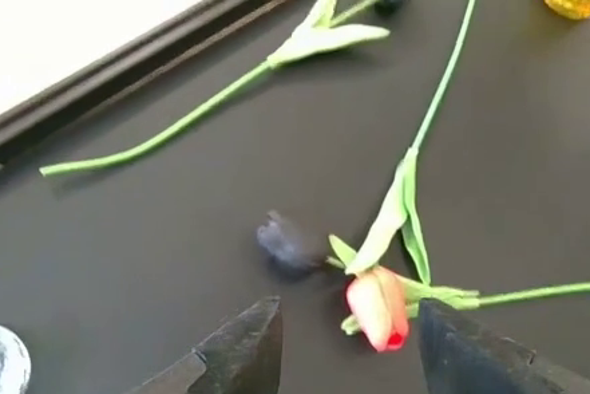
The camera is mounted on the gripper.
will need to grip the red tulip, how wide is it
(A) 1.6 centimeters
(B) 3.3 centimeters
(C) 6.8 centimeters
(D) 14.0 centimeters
(B) 3.3 centimeters

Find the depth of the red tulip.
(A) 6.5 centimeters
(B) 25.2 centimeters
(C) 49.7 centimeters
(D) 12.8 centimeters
(B) 25.2 centimeters

